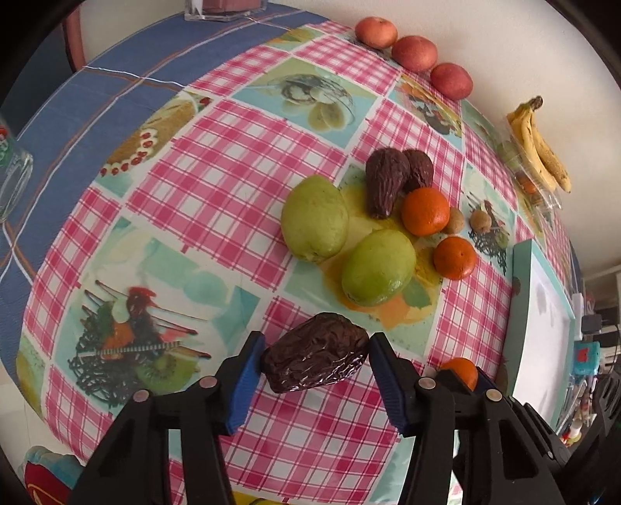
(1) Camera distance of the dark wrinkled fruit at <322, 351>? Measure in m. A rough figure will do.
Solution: 0.10 m
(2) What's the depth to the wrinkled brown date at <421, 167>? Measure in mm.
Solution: 163 mm
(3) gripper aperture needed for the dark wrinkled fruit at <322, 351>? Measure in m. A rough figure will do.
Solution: 0.03 m
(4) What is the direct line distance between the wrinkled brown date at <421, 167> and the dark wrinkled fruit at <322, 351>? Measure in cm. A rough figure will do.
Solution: 16 cm
